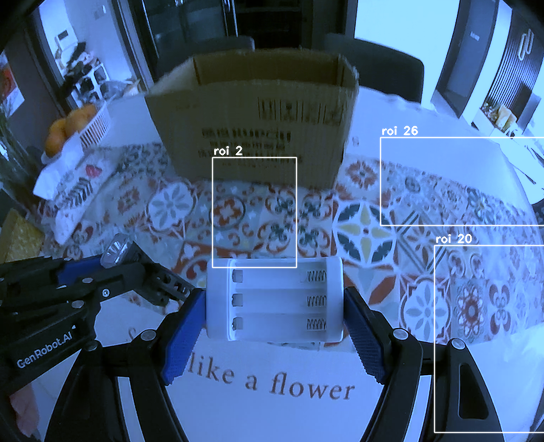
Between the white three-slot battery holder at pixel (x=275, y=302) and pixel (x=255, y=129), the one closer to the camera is the white three-slot battery holder at pixel (x=275, y=302).
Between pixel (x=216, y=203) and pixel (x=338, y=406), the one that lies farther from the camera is pixel (x=216, y=203).
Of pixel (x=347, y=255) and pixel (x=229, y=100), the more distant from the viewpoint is pixel (x=347, y=255).
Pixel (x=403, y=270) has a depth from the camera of 23.5 cm.
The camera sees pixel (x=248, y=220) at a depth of 28.1 cm.
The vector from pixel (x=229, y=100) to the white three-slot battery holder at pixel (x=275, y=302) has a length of 18.8 cm.
